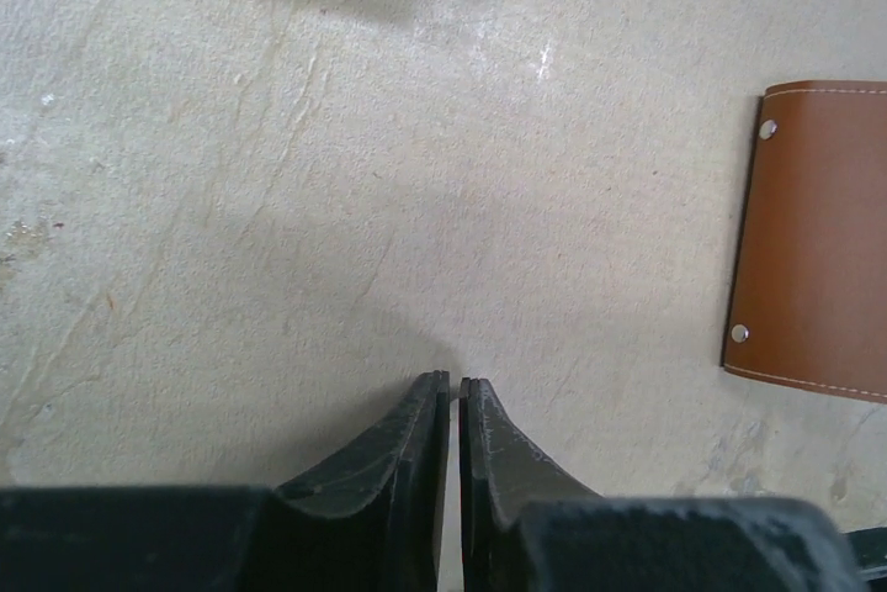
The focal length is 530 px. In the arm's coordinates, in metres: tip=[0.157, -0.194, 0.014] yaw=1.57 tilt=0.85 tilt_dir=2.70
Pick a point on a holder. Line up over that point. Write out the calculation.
Holder: at (870, 241)
Spot straight below the gripper: (444, 382)
Offset right in the image ~ 0.135 m
Offset up in the image ~ 0.043 m
Image right, in the arm's axes = (cos(yaw), sin(yaw)) = (cos(1.57), sin(1.57)) = (0.001, 1.000)
Image up, in the arm's axes = (-sin(yaw), cos(yaw)) = (-1.000, 0.001)
Move = offset right * image right + offset up * image up = 0.135 * (0.001, 1.000) + 0.043 * (-1.000, 0.001) = (-0.043, 0.135) m
Target = tip + move = (0.157, -0.194) + (-0.043, 0.135) = (0.114, -0.059) m
Length of the move = sqrt((-0.043)**2 + 0.135**2) = 0.142 m
Lined up already (within 0.02 m)? 0.142 >= 0.02, so no
